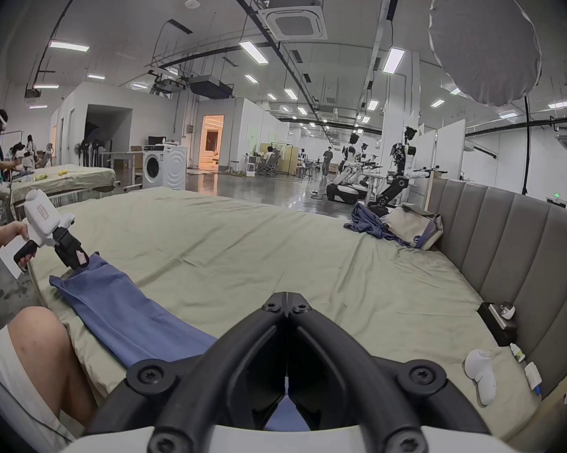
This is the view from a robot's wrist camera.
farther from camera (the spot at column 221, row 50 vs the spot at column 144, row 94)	the spot at column 144, row 94
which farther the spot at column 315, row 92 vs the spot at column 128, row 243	the spot at column 315, row 92
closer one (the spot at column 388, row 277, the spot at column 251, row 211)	the spot at column 388, row 277
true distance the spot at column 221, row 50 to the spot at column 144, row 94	3.89 metres
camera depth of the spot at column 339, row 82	6.25 metres
